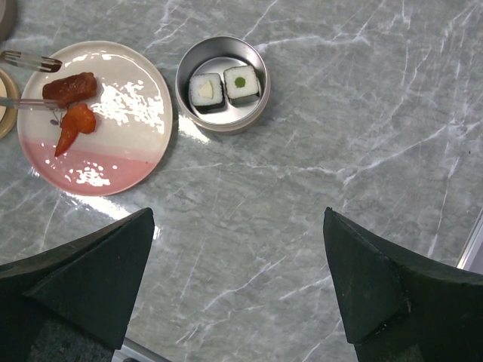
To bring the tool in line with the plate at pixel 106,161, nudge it left.
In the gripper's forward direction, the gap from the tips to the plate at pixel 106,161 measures 18.8 centimeters.
